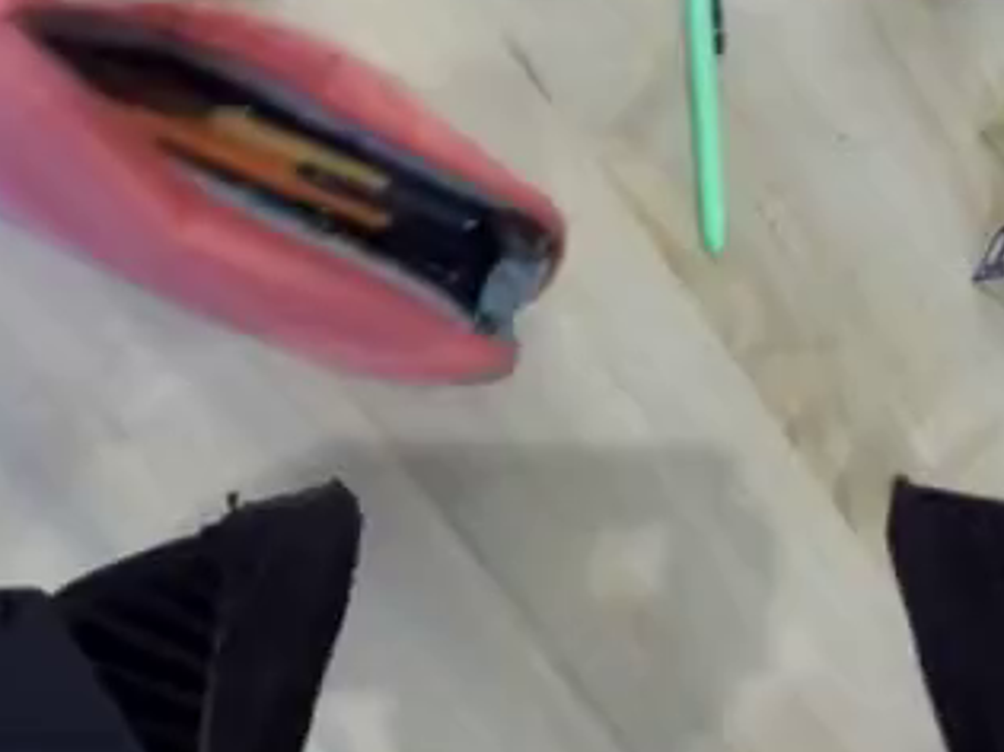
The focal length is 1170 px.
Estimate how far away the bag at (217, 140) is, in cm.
39.8
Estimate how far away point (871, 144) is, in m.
0.506
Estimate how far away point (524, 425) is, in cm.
47.4
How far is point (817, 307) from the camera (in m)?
0.502
